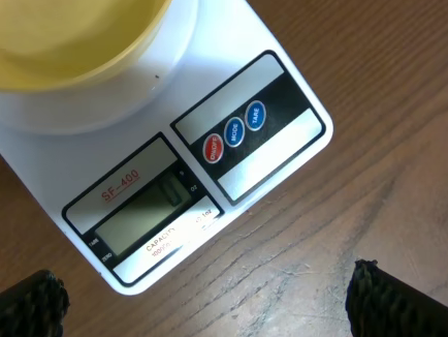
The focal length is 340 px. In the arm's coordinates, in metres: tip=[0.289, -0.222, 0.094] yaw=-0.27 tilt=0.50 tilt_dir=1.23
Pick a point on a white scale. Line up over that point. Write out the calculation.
White scale: at (146, 154)
Where the gripper would land: (200, 239)
Gap right in the picture ~ -0.029 m
Gap up in the picture ~ 0.045 m
Picture right, in the arm's axes = (cos(yaw), sin(yaw)) = (cos(-0.27), sin(-0.27)) = (0.964, -0.267)
Picture up, in the arm's axes = (-sin(yaw), cos(yaw)) = (0.267, 0.964)
Move = gap right * picture right + gap up * picture up = -0.029 * (0.964, -0.267) + 0.045 * (0.267, 0.964) = (-0.016, 0.051) m
Goal = tip + move = (0.289, -0.222) + (-0.016, 0.051) = (0.273, -0.171) m
Distance to move = sqrt((-0.016)**2 + 0.051**2) = 0.053 m
Lined up already (within 0.02 m)? 0.053 >= 0.02, so no
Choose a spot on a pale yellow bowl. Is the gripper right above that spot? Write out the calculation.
Pale yellow bowl: at (5, 35)
Where the gripper would land: (200, 239)
Gap right in the picture ~ -0.090 m
Gap up in the picture ~ 0.096 m
Picture right, in the arm's axes = (cos(yaw), sin(yaw)) = (cos(-0.27), sin(-0.27)) = (0.964, -0.267)
Picture up, in the arm's axes = (-sin(yaw), cos(yaw)) = (0.267, 0.964)
Move = gap right * picture right + gap up * picture up = -0.090 * (0.964, -0.267) + 0.096 * (0.267, 0.964) = (-0.061, 0.117) m
Goal = tip + move = (0.289, -0.222) + (-0.061, 0.117) = (0.228, -0.105) m
Distance to move = sqrt((-0.061)**2 + 0.117**2) = 0.132 m
Lined up (within 0.02 m)? 0.132 >= 0.02, so no
